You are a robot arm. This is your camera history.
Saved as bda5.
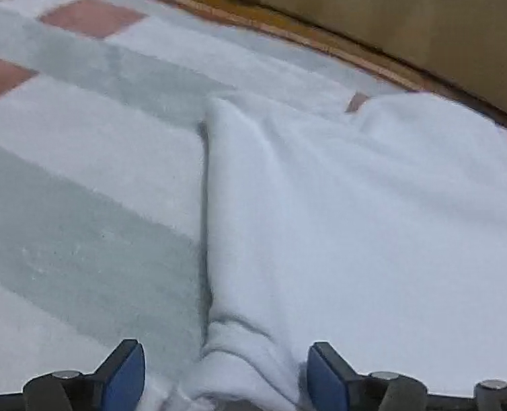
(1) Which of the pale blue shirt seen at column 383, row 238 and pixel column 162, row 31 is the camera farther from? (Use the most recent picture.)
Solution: Pixel column 162, row 31.
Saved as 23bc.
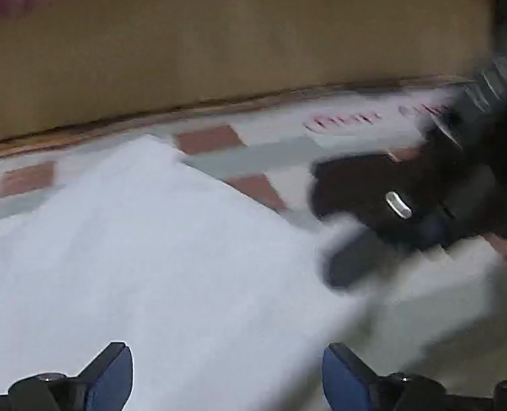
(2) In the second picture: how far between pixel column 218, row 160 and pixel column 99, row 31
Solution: 24.1 cm.
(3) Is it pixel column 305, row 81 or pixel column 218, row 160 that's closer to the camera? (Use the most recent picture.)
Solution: Pixel column 218, row 160.
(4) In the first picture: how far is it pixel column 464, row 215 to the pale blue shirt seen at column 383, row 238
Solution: 5.3 cm.
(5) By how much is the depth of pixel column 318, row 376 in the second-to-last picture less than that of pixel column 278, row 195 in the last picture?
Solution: 31.6 cm.
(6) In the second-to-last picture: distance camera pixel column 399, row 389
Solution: 9.8 cm.
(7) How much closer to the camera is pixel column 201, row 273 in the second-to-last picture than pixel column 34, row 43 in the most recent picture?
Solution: 37.0 cm.
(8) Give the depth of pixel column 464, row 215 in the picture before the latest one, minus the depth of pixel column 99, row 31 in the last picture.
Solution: -34.7 cm.
